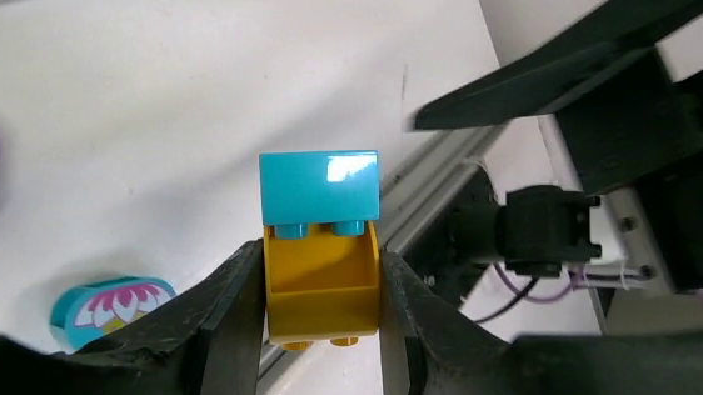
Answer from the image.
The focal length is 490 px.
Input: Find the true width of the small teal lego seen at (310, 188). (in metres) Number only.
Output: 0.019
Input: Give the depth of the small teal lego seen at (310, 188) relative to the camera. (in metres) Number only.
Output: 0.131
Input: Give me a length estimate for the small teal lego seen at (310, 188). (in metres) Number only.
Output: 0.031
